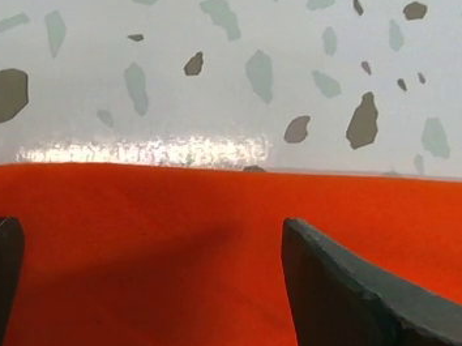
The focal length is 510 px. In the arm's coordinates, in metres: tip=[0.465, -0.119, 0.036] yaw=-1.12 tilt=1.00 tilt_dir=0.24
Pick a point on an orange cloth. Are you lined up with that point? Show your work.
Orange cloth: at (150, 344)
Going straight down, the gripper lands at: (134, 226)
Gap right in the picture ~ 0.006 m
Gap up in the picture ~ -0.038 m
Picture right, in the arm's axes = (cos(yaw), sin(yaw)) = (cos(-1.12), sin(-1.12)) = (0.436, -0.900)
Picture up, in the arm's axes = (-sin(yaw), cos(yaw)) = (0.900, 0.436)
Move = gap right * picture right + gap up * picture up = 0.006 * (0.436, -0.900) + (-0.038) * (0.900, 0.436) = (-0.032, -0.022) m
Target = tip + move = (0.465, -0.119) + (-0.032, -0.022) = (0.433, -0.141) m
Length of the move = sqrt((-0.032)**2 + (-0.022)**2) = 0.039 m
Lined up (within 0.02 m)? 0.039 >= 0.02, so no
